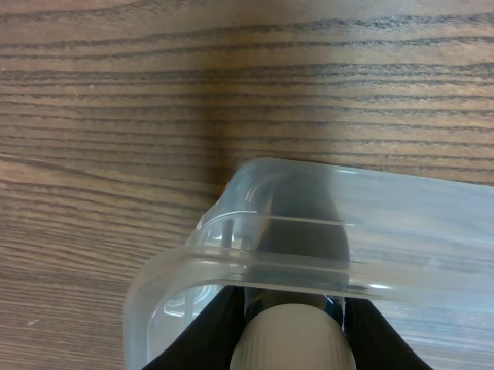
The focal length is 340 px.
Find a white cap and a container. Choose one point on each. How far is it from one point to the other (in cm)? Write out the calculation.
White cap: at (292, 339), depth: about 7.2 cm
Container: at (480, 262), depth: about 19.0 cm
Offset across the image: about 10.9 cm
Depth offset = 19.0 - 7.2 = 11.8 cm
Total distance = sqrt(offset across the image^2 + depth offset^2) = sqrt(10.9^2 + 11.8^2) = 16.1 cm
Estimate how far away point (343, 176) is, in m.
0.17
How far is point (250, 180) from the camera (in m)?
0.17
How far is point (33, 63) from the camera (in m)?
0.15
